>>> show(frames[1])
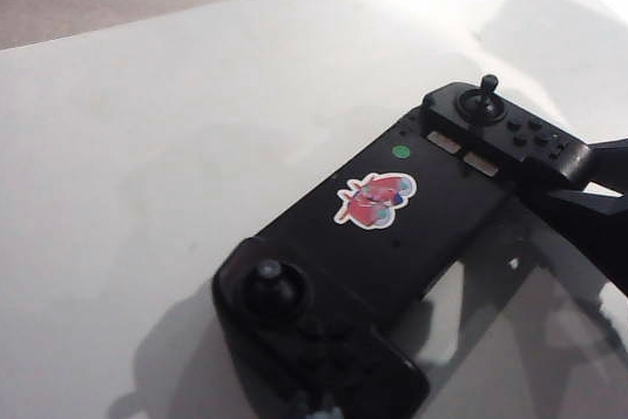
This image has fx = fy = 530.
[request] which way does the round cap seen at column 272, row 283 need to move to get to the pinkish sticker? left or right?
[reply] right
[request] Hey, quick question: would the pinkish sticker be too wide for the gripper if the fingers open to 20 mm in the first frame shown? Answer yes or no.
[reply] yes
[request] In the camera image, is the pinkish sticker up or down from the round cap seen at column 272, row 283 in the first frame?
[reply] up
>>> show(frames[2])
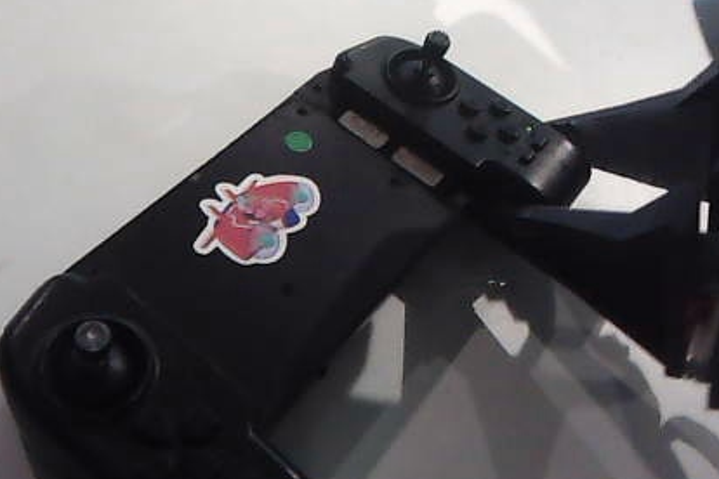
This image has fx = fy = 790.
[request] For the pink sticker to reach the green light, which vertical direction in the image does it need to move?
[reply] up
